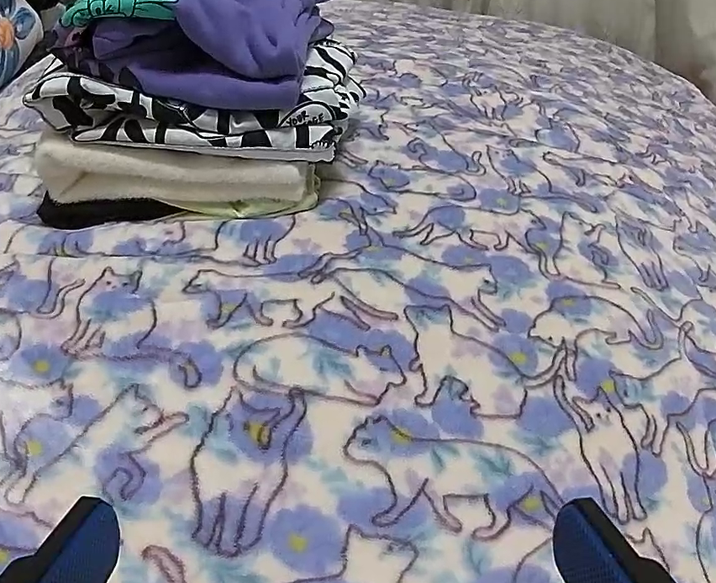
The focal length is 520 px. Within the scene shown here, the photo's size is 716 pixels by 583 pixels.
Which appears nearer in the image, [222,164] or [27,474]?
[27,474]

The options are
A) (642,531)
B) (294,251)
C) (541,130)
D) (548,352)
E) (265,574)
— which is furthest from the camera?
(541,130)

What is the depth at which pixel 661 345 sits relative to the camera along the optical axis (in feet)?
1.375

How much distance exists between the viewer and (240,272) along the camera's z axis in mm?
427

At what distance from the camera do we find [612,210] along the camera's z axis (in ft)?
1.919

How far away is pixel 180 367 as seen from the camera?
341 mm

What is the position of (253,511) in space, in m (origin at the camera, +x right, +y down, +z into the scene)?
(-0.059, 0.123, 0.268)

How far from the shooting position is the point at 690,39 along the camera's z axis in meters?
1.042

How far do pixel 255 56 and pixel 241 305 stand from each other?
213mm

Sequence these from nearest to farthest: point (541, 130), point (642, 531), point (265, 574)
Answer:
point (265, 574) < point (642, 531) < point (541, 130)

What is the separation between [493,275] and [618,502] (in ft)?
0.748

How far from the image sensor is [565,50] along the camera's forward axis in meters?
1.073

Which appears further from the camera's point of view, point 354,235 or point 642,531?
point 354,235

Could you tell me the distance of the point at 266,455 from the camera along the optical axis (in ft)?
0.973

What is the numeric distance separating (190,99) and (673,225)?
1.950 feet

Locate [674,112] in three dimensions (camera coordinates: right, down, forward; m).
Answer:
(0.675, -0.402, 0.910)

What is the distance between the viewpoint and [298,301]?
401mm

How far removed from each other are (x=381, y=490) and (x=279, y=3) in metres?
0.437

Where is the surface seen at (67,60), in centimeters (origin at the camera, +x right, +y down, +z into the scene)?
(-24.9, -21.3, 37.1)

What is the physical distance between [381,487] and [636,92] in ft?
3.423

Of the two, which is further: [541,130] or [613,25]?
[613,25]

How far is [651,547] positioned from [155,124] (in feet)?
1.685

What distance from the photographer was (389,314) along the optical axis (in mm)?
402
